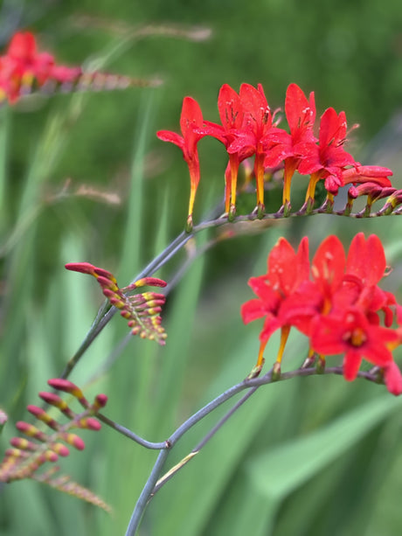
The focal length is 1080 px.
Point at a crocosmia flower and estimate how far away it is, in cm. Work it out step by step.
Position in the image: (188, 144)
Edge pixels: (186, 97), (191, 226)
Size in the image = √((191 - 186)² + (226 - 97)²) = 129 px
Real size ≈ 5.4 cm
Distance from the camera = focal length · real size / size in the image = 1080 · 5.4 / 129 = 45.2 cm
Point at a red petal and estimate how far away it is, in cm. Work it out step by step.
Position in the image: (329, 262)
Edge pixels: (331, 235), (332, 289)
Size in the image = √((332 - 331)² + (289 - 235)²) = 54 px
Real size ≈ 2.0 cm
Distance from the camera = focal length · real size / size in the image = 1080 · 2.0 / 54 = 40.0 cm
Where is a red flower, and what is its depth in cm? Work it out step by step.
Position in the image: (276, 289)
Edge pixels: (257, 366), (306, 237)
Size in the image = √((306 - 257)² + (366 - 237)²) = 138 px
Real size ≈ 5.2 cm
Distance from the camera = focal length · real size / size in the image = 1080 · 5.2 / 138 = 40.7 cm
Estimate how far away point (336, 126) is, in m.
0.445
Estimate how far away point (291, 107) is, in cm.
45.4
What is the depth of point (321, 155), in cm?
44.2
